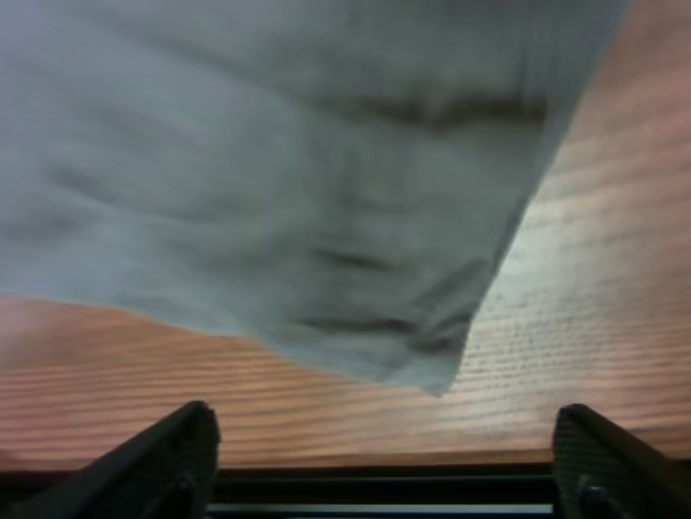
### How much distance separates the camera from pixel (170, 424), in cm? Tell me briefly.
Seen from the camera, pixel (170, 424) lies at a depth of 8.2 centimeters.

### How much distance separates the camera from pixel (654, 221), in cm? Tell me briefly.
Seen from the camera, pixel (654, 221) lies at a depth of 13.5 centimeters.

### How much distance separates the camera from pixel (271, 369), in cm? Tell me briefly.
Seen from the camera, pixel (271, 369) lies at a depth of 20.6 centimeters.

